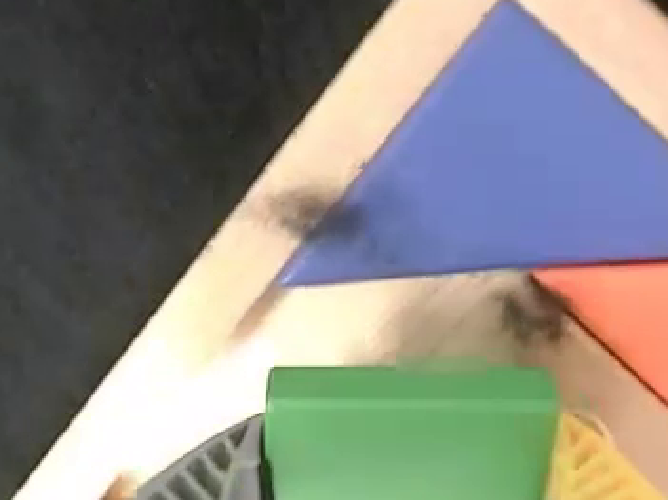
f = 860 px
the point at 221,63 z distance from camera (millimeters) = 115
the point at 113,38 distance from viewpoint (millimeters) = 115
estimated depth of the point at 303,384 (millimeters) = 110
